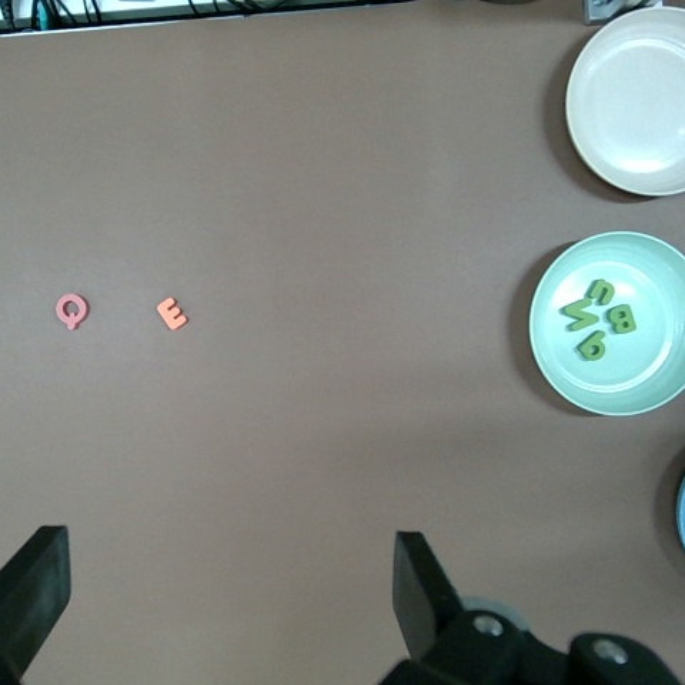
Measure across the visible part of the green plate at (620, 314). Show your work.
Actual size ≈ 19.8 cm
Opposite edges: (620, 231), (620, 414)
Size in pixels = 414 − 231 = 183 px
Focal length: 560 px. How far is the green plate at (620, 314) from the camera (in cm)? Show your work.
Distance from the camera = focal length × actual size / size in pixels = 560 × 19.8 / 183 = 60.6 cm
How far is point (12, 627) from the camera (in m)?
0.12
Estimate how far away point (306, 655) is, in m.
0.62
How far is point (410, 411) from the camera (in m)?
0.62
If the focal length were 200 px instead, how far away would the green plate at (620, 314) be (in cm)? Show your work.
Distance from the camera = focal length × actual size / size in pixels = 200 × 19.8 / 183 = 21.6 cm
